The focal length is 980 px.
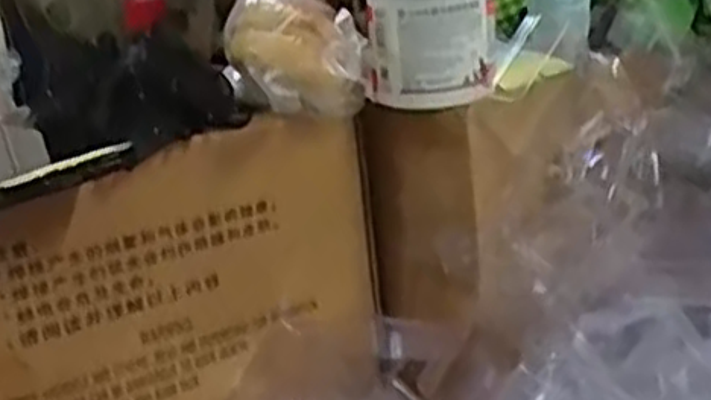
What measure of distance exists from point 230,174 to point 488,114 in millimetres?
156

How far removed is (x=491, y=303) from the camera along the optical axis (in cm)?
57.2

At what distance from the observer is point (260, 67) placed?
52.9cm

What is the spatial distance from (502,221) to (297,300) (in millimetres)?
131

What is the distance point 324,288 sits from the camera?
0.602 meters

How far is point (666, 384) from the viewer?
526mm

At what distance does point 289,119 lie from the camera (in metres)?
0.565

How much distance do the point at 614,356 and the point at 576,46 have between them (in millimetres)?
195

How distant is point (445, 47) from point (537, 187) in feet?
0.358

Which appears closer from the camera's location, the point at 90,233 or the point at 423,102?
the point at 90,233

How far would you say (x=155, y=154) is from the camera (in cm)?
51.7

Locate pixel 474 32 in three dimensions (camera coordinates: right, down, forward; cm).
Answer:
(6.8, -9.6, 56.3)

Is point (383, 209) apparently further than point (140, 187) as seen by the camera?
Yes

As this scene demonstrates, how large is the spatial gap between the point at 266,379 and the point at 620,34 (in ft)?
1.028

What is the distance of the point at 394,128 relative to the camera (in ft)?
1.935

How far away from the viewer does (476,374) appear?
1.834ft

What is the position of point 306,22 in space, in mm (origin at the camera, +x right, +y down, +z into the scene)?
(-28, -99, 548)

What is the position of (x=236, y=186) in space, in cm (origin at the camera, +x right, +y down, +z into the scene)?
(-6.8, -0.8, 56.0)

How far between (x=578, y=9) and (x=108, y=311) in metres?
0.347

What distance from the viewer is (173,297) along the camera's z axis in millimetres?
545
